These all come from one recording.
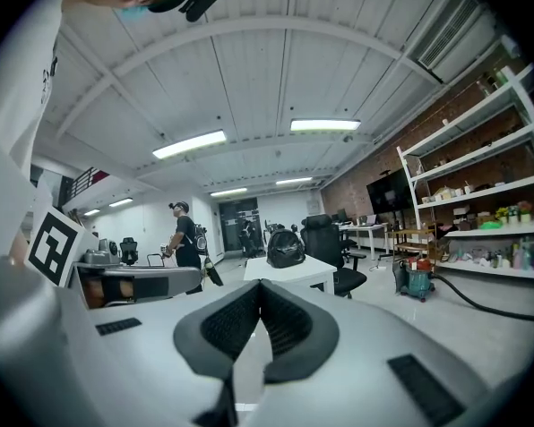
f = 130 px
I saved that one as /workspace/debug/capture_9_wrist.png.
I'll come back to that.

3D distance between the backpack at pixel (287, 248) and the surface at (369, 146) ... 3.61m.
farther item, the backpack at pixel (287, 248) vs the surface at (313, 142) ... The surface at (313, 142).
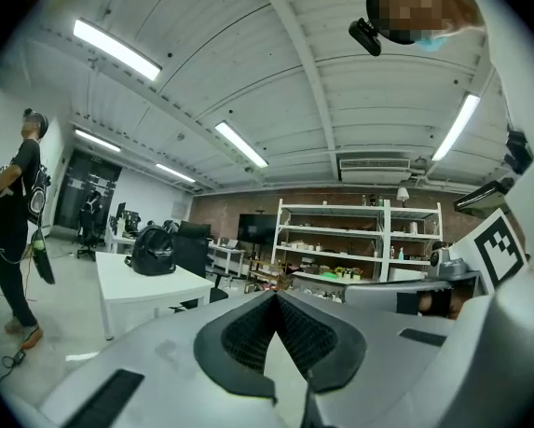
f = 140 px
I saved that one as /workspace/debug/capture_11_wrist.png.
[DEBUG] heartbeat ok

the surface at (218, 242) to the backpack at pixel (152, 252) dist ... 3.60m.
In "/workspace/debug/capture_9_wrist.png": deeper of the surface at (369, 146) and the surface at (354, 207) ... The surface at (354, 207).
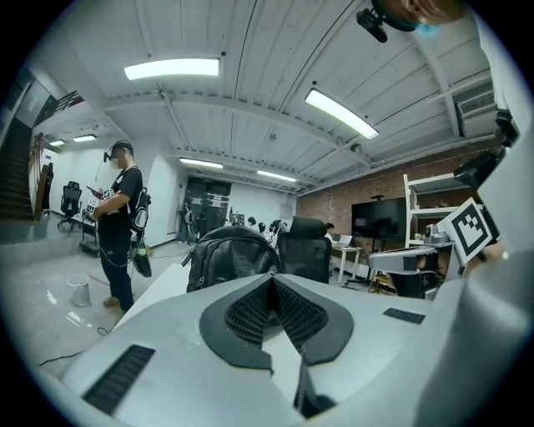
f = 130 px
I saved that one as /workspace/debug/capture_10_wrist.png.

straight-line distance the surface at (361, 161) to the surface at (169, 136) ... 4.69m.
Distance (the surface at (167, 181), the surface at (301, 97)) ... 3.91m.
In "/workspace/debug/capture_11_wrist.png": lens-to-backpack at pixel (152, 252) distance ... 0.71m.
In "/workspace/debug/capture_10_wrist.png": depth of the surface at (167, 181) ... 3.06m.
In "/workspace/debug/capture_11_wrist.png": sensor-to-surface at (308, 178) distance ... 3.62m.
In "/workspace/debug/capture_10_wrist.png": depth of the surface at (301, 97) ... 1.42m.
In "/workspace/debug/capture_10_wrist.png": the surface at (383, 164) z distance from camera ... 2.17m.
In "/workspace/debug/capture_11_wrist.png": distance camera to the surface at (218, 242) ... 4.16m.
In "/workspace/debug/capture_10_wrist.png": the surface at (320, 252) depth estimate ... 1.00m.
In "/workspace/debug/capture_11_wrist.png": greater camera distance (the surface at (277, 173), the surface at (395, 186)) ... The surface at (277, 173).
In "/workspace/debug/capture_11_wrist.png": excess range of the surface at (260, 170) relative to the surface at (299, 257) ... 0.58m.
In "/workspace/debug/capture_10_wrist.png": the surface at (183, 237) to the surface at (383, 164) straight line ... 6.41m.
